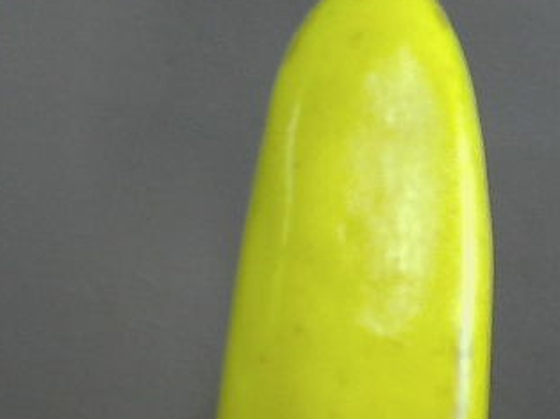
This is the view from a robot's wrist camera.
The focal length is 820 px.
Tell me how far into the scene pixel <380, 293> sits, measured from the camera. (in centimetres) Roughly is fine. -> 12cm
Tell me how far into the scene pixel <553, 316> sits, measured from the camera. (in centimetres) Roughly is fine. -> 35cm
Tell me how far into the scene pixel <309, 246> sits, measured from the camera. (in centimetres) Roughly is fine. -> 12cm
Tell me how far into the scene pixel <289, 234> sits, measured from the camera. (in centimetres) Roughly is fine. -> 13cm
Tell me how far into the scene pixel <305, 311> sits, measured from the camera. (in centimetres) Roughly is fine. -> 12cm
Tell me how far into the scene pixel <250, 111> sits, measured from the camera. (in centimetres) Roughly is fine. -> 38cm
